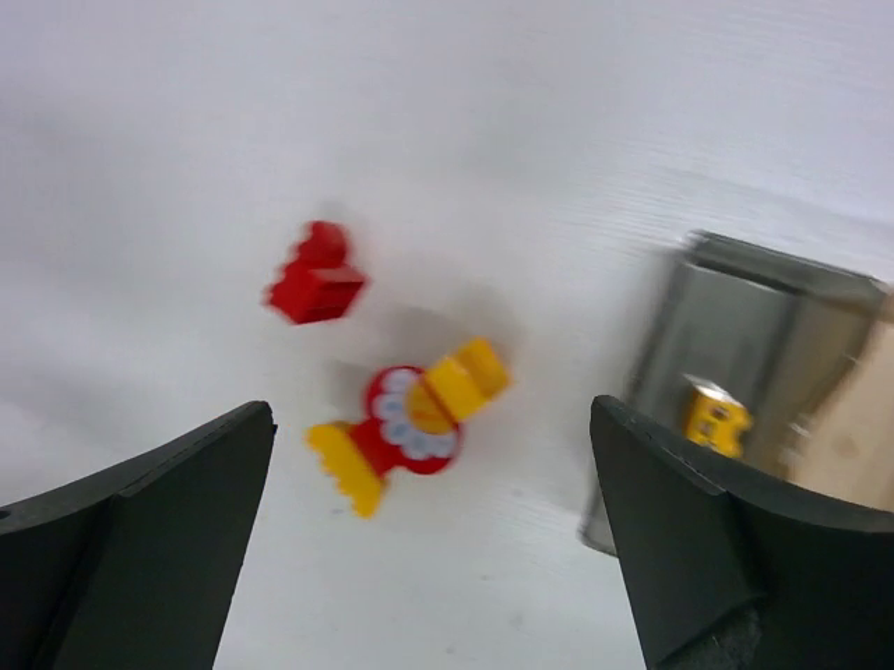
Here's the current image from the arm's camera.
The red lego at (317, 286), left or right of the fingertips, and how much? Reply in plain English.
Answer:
65 mm left, more or less.
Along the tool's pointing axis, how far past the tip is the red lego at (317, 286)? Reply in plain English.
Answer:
About 130 mm along the axis.
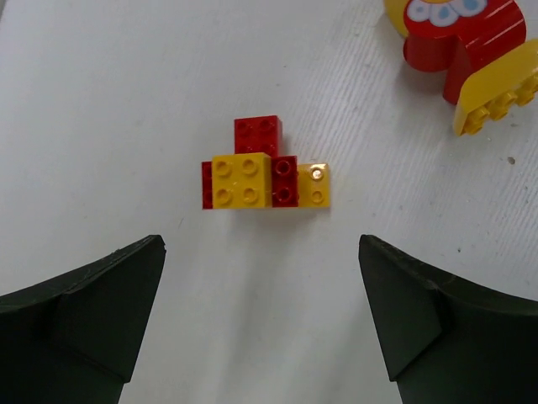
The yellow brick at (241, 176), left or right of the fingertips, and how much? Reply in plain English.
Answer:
11 mm left, more or less.
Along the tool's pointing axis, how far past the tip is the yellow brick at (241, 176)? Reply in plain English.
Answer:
About 50 mm along the axis.
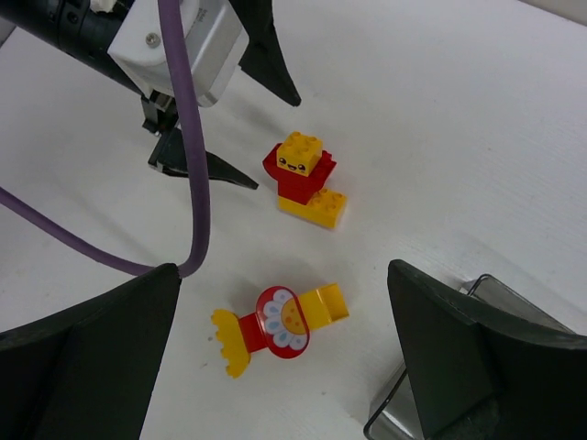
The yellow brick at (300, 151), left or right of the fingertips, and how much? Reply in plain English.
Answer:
11 mm right, more or less.
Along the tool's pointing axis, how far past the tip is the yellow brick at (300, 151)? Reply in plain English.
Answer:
About 169 mm along the axis.
